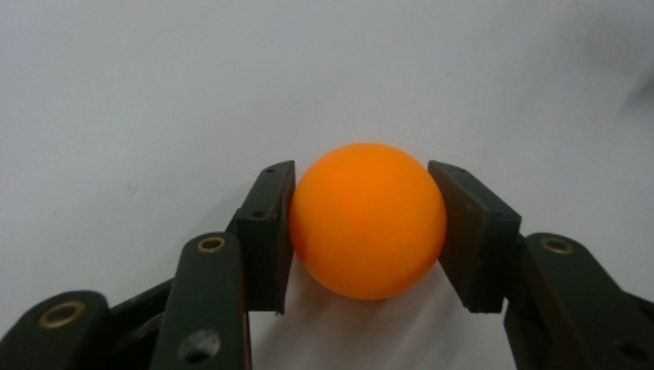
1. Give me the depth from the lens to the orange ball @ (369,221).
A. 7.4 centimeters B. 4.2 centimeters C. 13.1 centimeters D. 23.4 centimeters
A
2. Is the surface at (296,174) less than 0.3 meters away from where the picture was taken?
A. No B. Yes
B
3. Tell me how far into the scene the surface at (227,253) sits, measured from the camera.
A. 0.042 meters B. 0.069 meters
B
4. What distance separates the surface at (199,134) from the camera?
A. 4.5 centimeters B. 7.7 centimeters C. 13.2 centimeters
C
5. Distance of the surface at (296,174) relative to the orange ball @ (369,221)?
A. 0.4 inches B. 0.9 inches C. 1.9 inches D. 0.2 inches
C
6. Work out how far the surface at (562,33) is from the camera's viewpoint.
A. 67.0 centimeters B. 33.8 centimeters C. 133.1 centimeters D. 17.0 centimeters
D
